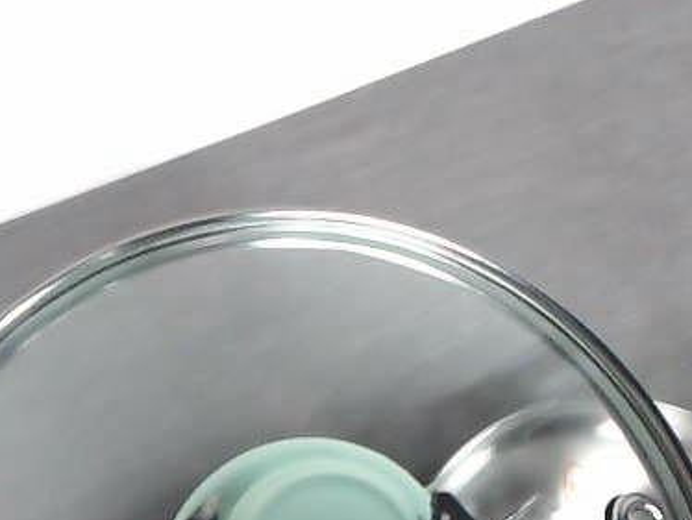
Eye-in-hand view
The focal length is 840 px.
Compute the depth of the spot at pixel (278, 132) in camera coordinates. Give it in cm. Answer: 61.9 cm
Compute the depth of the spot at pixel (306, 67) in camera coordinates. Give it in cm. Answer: 62.0 cm
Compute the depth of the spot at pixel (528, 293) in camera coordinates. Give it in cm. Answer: 17.8 cm
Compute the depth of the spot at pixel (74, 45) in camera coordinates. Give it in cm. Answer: 50.6 cm
